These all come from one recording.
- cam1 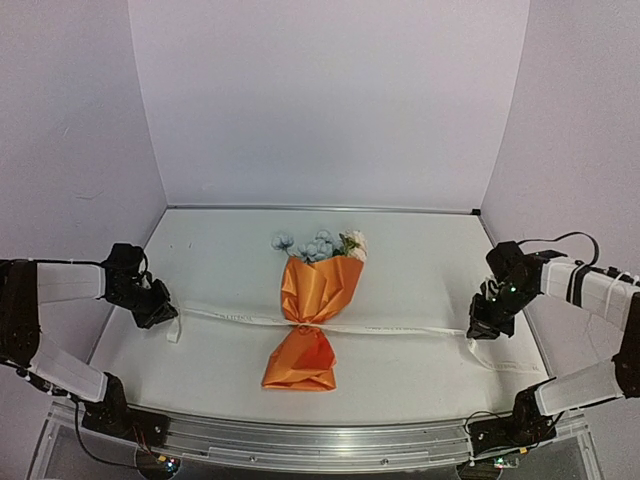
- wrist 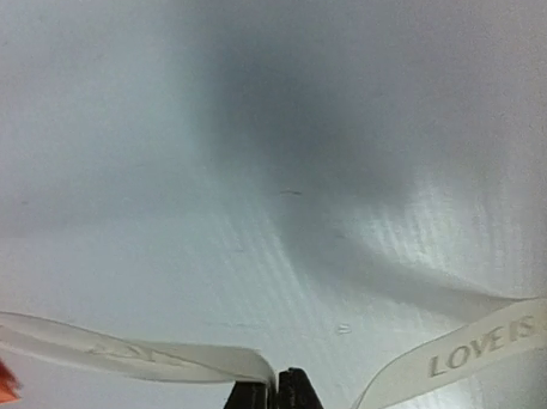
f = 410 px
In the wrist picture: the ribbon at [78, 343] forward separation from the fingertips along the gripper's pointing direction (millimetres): 83
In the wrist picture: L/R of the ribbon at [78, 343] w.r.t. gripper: left
